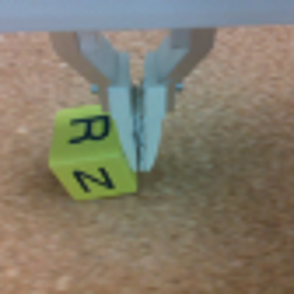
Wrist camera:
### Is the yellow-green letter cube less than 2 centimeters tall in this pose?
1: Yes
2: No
2

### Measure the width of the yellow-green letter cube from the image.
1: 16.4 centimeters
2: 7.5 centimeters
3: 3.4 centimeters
3

